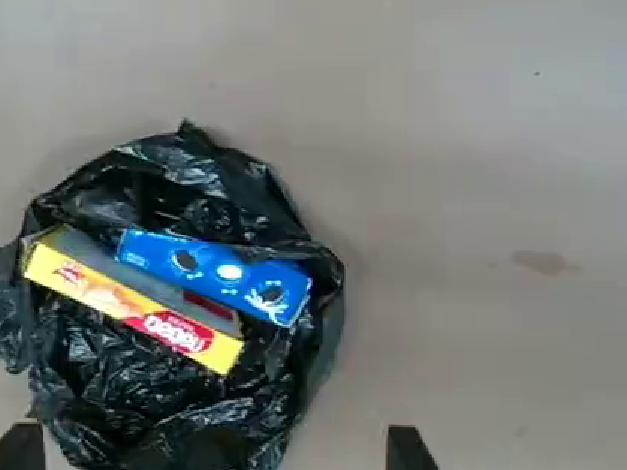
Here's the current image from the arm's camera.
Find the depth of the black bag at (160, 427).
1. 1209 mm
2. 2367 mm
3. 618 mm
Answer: 3
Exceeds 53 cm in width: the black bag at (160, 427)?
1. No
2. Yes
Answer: 1
